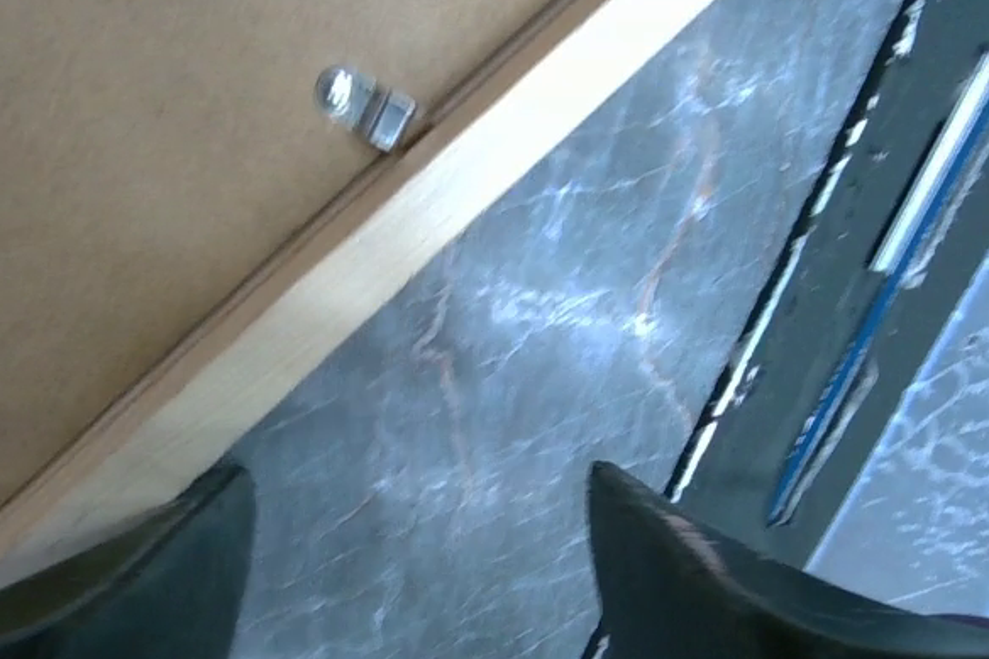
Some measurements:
Operator: What's the remaining forward stroke to the small metal clip? (in mm)
Robot: 35
Operator: Relative to the hand, does the board near (215, 385) fall on the left or right?
Robot: left
